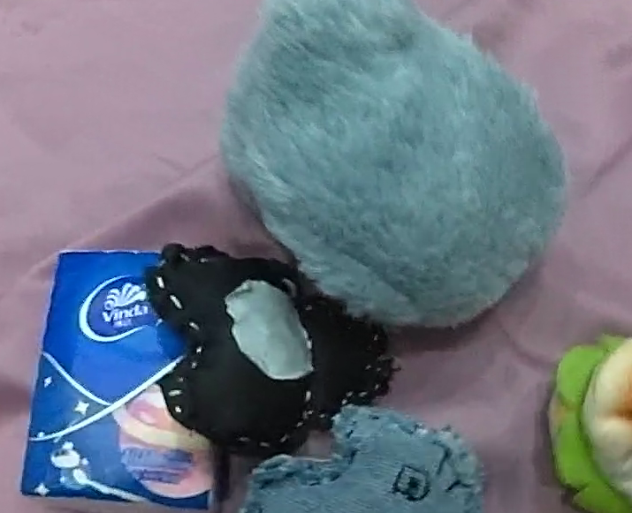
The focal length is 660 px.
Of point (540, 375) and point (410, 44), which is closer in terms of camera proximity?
point (410, 44)

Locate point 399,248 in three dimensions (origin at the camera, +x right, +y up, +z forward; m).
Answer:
(0.018, 0.002, 0.140)

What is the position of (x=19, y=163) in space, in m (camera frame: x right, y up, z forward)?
(-0.105, 0.037, 0.219)

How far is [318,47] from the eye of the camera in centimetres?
13.7

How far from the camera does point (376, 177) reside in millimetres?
136

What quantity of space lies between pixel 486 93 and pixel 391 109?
1.05 inches

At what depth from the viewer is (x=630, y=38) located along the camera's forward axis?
9.44 inches

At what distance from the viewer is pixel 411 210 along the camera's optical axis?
0.14 meters

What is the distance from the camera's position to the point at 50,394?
0.17 m

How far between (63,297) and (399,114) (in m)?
0.11

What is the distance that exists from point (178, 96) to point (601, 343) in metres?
0.16

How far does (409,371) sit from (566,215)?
7.5 cm

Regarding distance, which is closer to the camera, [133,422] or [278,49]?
[278,49]

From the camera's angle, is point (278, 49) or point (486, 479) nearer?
point (278, 49)

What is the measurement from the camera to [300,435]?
0.547ft

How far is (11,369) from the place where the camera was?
0.18 metres

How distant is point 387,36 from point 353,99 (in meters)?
0.02

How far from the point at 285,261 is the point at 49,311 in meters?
0.07

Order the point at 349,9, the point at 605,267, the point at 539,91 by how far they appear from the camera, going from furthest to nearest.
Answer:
the point at 539,91, the point at 605,267, the point at 349,9

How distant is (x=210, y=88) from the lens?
0.753ft

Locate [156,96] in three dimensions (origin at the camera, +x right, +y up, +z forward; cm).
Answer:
(-5.7, 5.9, 22.9)

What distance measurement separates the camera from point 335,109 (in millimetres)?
137

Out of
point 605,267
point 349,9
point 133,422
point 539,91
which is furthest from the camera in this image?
point 539,91
